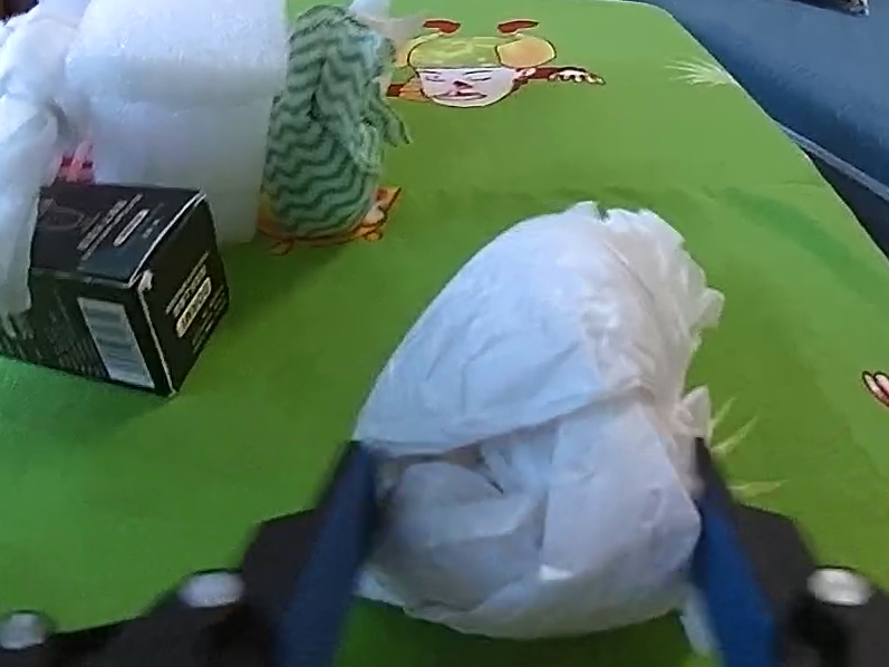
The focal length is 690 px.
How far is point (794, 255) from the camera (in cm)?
22.6
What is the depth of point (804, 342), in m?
0.190
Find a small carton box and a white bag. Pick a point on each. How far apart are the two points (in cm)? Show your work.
Small carton box: at (124, 276), depth: about 13.6 cm
White bag: at (539, 427), depth: about 9.5 cm
Offset across the image: about 9.5 cm
Depth offset = 13.6 - 9.5 = 4.1 cm
Distance = sqrt(offset across the image^2 + depth offset^2) = sqrt(9.5^2 + 4.1^2) = 10.3 cm
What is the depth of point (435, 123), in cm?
28.9
